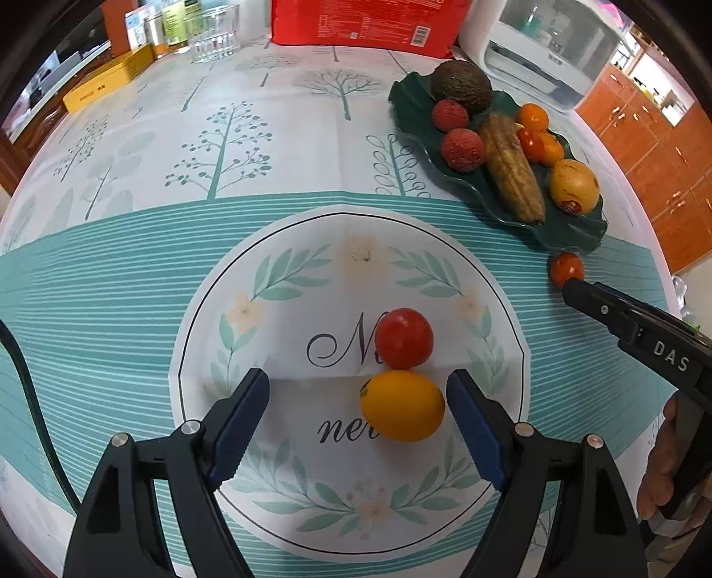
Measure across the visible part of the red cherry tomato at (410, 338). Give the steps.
True size ≈ 2.6 cm
Opposite edges: (374, 338), (433, 338)
Apparent size = 433 - 374 = 59 px
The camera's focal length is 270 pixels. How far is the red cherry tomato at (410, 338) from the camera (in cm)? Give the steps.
Distance = focal length · true size / apparent size = 270 · 2.6 / 59 = 11.9 cm
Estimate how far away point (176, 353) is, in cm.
11.9
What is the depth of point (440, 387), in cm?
13.2
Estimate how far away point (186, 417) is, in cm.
10.9
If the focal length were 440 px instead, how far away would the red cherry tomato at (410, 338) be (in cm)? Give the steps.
Distance = focal length · true size / apparent size = 440 · 2.6 / 59 = 19.4 cm
